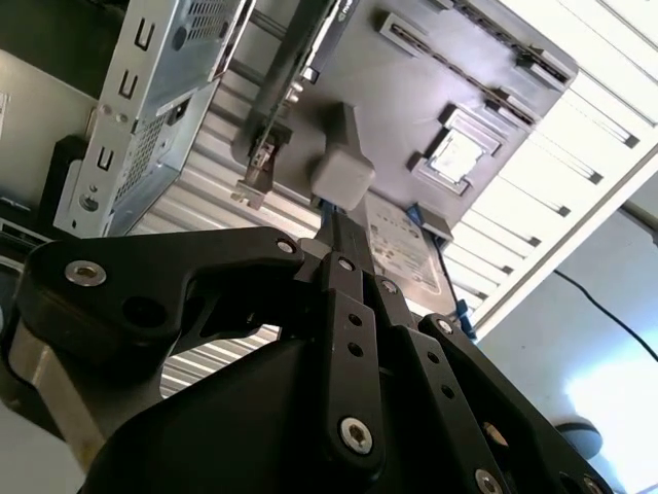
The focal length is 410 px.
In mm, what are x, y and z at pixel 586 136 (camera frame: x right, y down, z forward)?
(227, -97, 354)

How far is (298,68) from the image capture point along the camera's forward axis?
0.823 feet

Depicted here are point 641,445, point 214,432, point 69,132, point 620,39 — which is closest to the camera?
point 214,432

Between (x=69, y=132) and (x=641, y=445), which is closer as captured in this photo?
(x=69, y=132)

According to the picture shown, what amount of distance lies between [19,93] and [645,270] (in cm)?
174.3

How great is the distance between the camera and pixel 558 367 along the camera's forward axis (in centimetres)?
168.5

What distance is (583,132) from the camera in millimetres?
352

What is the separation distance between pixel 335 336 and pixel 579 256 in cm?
153.3

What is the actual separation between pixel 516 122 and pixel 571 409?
1.969m

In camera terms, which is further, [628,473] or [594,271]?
[628,473]

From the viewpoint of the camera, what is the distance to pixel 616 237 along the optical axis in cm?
130.1

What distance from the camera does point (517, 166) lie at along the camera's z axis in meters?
0.368

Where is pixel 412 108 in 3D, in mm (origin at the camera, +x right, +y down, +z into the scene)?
(70, -113, 334)

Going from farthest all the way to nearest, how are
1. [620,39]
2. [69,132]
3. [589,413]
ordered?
[589,413]
[620,39]
[69,132]

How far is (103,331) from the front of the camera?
0.063 metres

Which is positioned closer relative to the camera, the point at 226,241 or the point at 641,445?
the point at 226,241

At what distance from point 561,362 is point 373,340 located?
190.1 centimetres

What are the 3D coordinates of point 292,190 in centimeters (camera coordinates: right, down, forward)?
(-3.3, -5.2, 38.0)

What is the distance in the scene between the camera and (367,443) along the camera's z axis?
0.062m

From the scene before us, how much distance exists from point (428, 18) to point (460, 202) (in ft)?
0.515

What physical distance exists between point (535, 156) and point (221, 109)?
279mm

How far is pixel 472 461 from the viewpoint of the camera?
66mm

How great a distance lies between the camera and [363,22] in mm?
301
